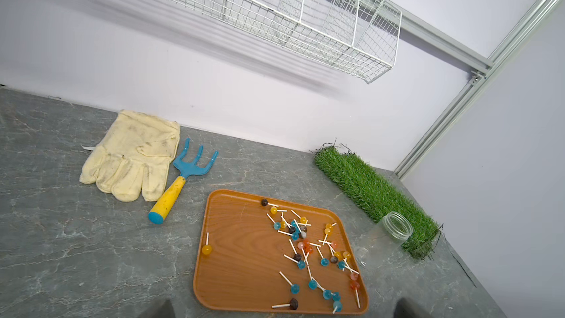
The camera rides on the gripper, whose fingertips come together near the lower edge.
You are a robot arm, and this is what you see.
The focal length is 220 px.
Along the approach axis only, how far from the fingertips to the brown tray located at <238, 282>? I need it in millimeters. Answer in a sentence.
The along-axis distance from the fingertips to the brown tray located at <238, 282> works out to 185 mm.

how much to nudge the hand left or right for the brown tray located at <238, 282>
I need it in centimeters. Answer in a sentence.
To line the gripper up with the brown tray located at <238, 282>, it needs to move 6.1 cm left.

